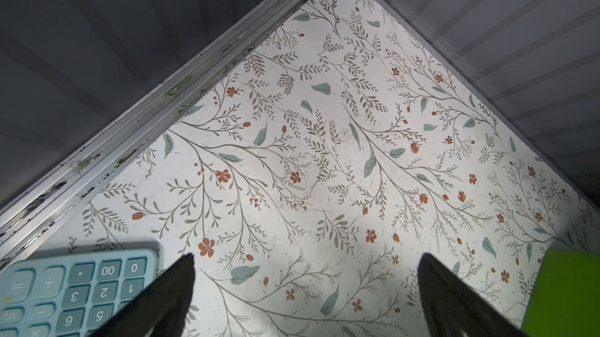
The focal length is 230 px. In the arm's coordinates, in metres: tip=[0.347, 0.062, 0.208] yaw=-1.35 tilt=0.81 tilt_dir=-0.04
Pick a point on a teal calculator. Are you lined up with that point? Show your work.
Teal calculator: pixel (58, 296)
Spot straight below the gripper: (260, 234)
Offset right in the picture ≈ -0.175 m
Offset up in the picture ≈ -0.043 m
Picture right, in the arm's axes = (cos(yaw), sin(yaw)) = (cos(-1.35), sin(-1.35)) = (0.219, -0.976)
Picture up, in the arm's axes = (-sin(yaw), cos(yaw)) = (0.976, 0.219)
Move = offset right * picture right + offset up * picture up = -0.175 * (0.219, -0.976) + (-0.043) * (0.976, 0.219) = (-0.080, 0.161) m
New position = tip + move = (0.347, 0.062) + (-0.080, 0.161) = (0.267, 0.223) m
Length of the move = sqrt((-0.080)^2 + 0.161^2) = 0.180 m
Lined up (within 0.02 m)? 0.180 >= 0.02, so no
